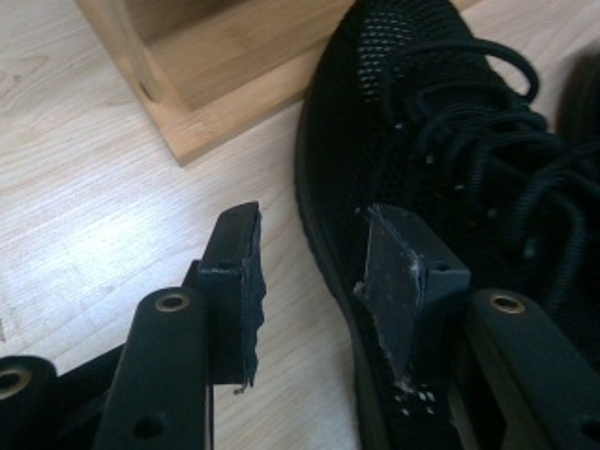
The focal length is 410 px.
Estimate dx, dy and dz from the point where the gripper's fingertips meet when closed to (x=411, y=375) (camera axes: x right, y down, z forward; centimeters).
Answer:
(1.9, 2.2, -3.2)

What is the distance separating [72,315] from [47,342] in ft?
0.051

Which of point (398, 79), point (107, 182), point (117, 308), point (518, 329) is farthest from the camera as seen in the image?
point (107, 182)

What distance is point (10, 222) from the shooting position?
200 millimetres

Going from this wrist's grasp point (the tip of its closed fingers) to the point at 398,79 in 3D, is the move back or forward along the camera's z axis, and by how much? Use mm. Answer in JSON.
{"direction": "forward", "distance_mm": 56}

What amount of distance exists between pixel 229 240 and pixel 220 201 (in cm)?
12.7

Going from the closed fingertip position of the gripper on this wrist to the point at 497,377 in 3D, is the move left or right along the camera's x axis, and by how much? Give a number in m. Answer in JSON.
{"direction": "right", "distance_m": 0.026}

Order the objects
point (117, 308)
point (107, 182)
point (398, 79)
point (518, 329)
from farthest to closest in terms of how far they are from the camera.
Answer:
point (107, 182) > point (117, 308) > point (398, 79) > point (518, 329)

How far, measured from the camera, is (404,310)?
0.084 metres

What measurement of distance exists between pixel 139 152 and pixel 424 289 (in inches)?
7.31

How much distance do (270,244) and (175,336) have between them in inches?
5.61

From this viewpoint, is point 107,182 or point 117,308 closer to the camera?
point 117,308

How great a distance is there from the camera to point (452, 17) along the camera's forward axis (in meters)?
0.192

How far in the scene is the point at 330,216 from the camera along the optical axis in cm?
18.0

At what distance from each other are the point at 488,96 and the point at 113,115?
0.189m

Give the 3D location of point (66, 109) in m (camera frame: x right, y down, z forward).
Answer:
(-0.132, -0.065, 0.222)

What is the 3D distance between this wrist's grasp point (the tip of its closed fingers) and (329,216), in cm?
6.9

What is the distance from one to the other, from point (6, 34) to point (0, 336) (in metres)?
0.181

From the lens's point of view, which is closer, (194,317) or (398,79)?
(194,317)

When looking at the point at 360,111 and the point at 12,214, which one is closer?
the point at 360,111

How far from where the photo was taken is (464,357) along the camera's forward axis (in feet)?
0.247

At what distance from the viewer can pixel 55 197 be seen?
0.206 meters

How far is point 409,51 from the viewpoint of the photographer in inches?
6.80

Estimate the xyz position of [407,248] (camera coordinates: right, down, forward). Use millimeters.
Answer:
(22, 5, 84)

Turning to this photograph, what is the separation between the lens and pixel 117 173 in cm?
21.2

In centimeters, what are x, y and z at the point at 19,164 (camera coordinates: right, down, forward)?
(-15.1, -3.3, 21.0)

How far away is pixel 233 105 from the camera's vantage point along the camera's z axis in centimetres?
22.0
